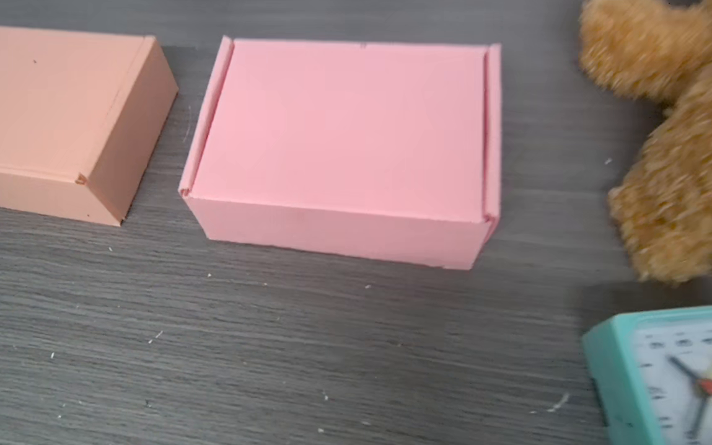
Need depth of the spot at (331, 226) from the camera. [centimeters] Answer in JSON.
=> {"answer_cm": 21.0}
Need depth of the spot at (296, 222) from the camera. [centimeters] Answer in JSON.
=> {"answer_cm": 21.2}
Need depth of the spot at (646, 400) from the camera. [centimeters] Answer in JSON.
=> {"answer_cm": 16.6}
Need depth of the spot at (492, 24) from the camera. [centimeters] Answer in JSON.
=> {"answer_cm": 31.1}
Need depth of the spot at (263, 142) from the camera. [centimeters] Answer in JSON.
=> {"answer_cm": 21.8}
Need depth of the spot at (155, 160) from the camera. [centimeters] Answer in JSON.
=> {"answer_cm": 26.7}
